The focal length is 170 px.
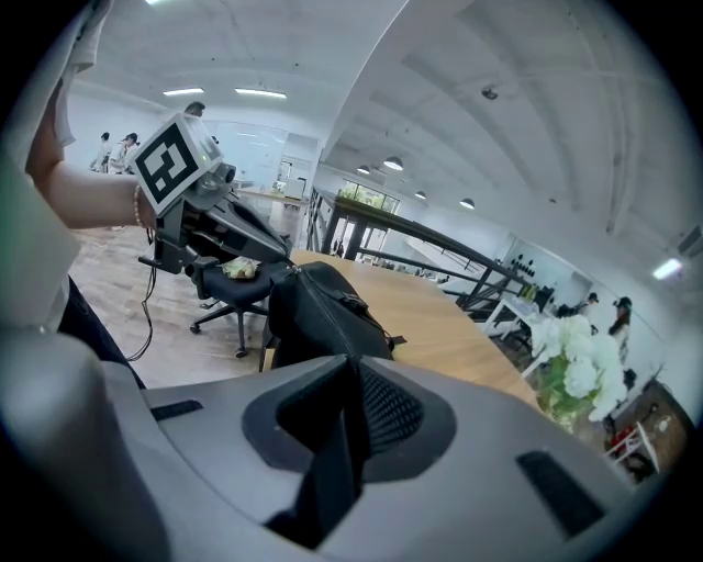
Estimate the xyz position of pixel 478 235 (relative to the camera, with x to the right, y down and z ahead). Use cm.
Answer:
(433.4, -141.5, 488.5)

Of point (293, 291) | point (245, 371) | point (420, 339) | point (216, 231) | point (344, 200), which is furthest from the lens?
point (245, 371)

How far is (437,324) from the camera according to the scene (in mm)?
532

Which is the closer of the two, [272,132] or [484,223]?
[272,132]

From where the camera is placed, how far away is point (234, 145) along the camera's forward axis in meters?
3.115

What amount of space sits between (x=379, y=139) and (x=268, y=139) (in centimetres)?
312.7

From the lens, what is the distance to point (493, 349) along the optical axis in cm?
48.6

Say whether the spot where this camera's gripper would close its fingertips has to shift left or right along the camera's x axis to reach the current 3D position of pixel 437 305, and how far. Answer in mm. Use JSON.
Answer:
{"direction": "right", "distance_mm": 368}

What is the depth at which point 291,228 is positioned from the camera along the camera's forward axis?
14.654 feet

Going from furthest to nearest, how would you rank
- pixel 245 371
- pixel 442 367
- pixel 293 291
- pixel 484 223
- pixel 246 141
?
1. pixel 484 223
2. pixel 246 141
3. pixel 245 371
4. pixel 442 367
5. pixel 293 291

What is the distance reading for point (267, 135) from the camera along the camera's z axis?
3346 millimetres

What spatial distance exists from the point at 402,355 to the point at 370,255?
656mm

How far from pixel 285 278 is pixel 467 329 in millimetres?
671

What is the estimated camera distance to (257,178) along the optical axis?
3.928 meters

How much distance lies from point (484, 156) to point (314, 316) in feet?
17.638

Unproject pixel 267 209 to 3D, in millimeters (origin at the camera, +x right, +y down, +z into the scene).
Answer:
(-2447, -1908, 4219)

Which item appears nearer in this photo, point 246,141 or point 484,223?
point 246,141

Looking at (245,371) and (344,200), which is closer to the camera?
(344,200)

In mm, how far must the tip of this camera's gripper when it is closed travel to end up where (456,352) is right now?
479

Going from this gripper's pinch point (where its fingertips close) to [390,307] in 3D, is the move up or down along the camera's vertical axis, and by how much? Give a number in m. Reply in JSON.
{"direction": "down", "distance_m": 0.052}

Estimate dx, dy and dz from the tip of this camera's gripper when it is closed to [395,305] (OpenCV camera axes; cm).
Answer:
(15.3, 4.9, 45.0)

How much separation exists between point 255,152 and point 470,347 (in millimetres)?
5634

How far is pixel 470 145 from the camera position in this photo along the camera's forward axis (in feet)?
9.513

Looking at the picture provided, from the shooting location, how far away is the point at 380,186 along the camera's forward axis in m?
5.729

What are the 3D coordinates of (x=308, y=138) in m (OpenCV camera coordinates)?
(-1.331, -4.027, 3.946)

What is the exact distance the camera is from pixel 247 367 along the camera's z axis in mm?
909

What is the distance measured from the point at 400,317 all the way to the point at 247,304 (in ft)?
2.526
